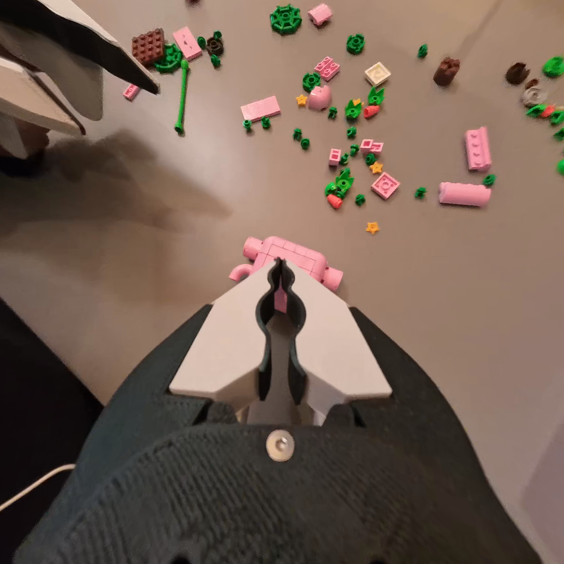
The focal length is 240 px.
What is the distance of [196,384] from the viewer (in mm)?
66

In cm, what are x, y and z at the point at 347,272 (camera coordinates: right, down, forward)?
(5.1, -0.7, 18.4)

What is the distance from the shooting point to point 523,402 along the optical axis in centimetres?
16.3

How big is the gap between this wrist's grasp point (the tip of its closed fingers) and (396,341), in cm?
10.4

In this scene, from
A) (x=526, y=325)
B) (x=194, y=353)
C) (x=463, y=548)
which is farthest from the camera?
(x=526, y=325)

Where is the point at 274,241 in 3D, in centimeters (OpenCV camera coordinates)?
(-0.5, -2.8, 16.3)

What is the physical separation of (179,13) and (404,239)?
30.4 cm

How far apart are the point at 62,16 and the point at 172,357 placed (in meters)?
0.186

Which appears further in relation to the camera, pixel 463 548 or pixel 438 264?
pixel 438 264

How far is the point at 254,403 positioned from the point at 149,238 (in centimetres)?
15.6

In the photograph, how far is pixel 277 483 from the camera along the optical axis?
4.5cm

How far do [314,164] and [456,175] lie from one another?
114mm

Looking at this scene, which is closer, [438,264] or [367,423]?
[367,423]

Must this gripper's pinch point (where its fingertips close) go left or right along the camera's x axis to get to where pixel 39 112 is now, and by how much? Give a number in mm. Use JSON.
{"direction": "left", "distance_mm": 107}

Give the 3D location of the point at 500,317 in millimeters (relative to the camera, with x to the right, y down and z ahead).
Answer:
(159, 26, 172)

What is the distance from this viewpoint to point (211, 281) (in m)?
0.189

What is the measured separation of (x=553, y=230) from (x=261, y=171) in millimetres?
230

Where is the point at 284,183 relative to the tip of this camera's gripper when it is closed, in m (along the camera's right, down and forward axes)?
(0.002, -0.068, 0.046)

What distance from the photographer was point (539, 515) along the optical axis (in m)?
0.152

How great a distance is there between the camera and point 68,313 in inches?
7.55

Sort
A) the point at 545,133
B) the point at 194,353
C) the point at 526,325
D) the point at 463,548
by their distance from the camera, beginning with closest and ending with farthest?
the point at 463,548 < the point at 194,353 < the point at 526,325 < the point at 545,133

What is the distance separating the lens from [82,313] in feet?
0.627

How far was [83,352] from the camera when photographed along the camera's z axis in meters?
0.186

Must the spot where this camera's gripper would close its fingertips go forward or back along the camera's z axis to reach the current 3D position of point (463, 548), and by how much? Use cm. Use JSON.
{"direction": "back", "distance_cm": 11.5}

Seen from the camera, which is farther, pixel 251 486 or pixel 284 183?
pixel 284 183

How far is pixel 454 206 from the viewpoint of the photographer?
18.7 centimetres

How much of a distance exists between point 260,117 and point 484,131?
181mm
